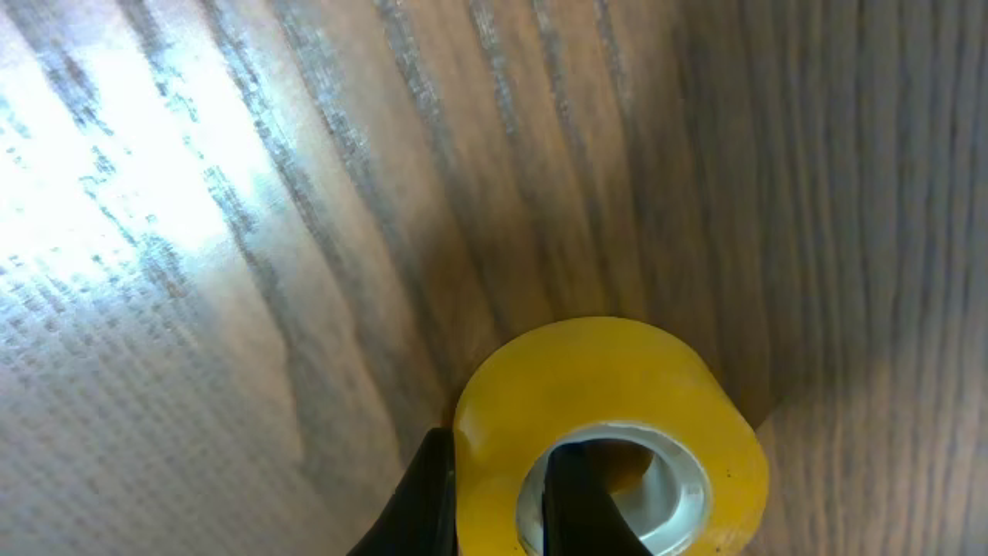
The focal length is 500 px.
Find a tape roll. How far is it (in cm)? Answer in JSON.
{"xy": [595, 379], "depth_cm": 8.4}
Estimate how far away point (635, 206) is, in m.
0.084
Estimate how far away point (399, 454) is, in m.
0.100
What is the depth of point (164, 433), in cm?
9.2
